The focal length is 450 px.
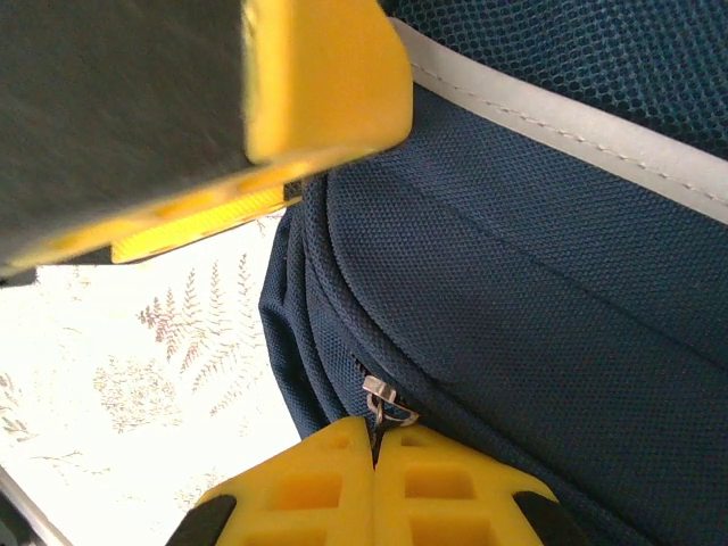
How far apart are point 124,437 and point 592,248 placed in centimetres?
30.3

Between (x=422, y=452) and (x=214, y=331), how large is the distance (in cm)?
21.0

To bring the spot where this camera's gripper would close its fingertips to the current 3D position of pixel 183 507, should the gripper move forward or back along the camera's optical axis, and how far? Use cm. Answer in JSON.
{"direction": "forward", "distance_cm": 17.1}

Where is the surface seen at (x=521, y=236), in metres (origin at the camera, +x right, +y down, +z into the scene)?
(0.027, -0.006, 0.077)

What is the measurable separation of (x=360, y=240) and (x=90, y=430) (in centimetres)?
29.5

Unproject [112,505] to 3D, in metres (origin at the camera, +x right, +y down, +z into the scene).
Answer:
(-0.164, 0.150, 0.282)

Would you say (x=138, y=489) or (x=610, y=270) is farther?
(x=138, y=489)

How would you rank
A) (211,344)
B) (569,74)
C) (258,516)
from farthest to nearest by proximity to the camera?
(211,344) → (569,74) → (258,516)

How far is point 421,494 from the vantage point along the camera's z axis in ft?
0.232

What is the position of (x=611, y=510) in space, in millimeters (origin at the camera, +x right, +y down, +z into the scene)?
(40, 39, 73)

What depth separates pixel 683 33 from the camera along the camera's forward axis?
0.074m

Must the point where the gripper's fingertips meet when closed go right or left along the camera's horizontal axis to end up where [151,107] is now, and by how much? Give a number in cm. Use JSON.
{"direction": "left", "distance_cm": 2.1}

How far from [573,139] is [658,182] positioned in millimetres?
16

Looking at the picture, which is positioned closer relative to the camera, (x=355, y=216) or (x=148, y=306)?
(x=355, y=216)

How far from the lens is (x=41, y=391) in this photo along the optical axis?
1.002ft

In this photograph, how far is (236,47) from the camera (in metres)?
0.044

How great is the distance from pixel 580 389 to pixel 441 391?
2.3 centimetres

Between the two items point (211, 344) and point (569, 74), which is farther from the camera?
point (211, 344)

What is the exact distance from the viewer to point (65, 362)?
299mm

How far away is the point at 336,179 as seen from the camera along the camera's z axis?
91mm

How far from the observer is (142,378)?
277mm

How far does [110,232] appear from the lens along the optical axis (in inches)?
1.81

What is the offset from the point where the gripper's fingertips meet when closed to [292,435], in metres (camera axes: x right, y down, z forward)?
(-0.042, 0.053, 0.149)

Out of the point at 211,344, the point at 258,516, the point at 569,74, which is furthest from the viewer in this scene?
the point at 211,344

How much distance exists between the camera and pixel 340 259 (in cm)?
8.6

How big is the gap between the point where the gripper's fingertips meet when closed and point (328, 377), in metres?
0.017
